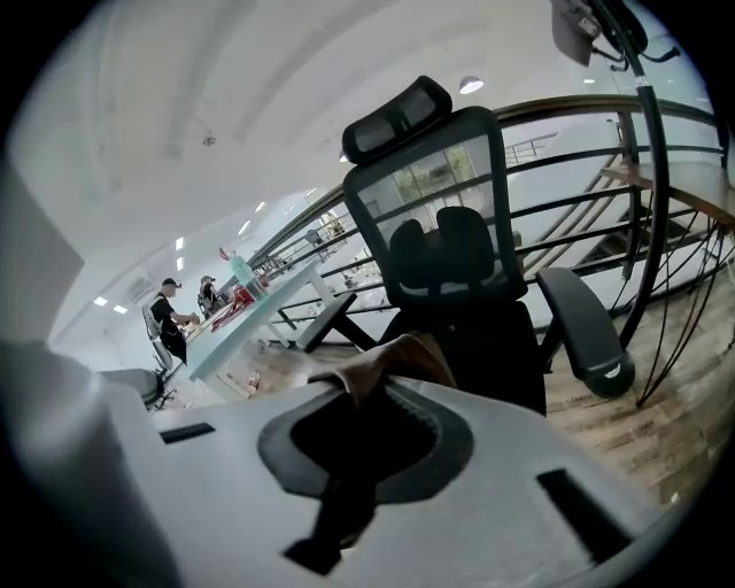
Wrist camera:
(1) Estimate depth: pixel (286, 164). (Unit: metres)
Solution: 3.30 metres
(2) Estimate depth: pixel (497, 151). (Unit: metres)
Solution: 0.29 metres
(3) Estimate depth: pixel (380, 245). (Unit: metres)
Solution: 0.60 metres
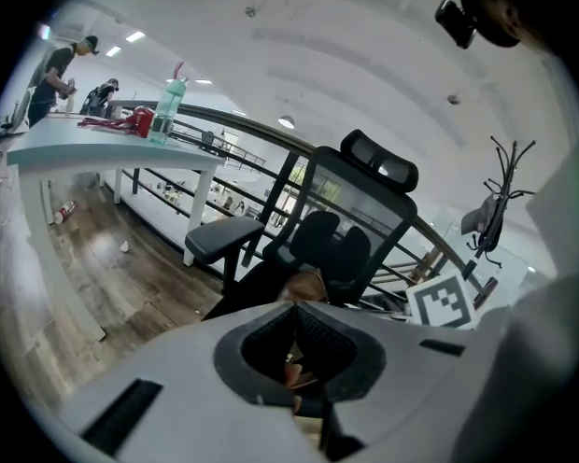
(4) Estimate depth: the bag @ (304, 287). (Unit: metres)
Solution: 0.44 metres
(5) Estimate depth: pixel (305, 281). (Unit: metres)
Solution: 0.46 metres
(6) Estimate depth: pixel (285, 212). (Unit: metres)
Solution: 0.82 metres
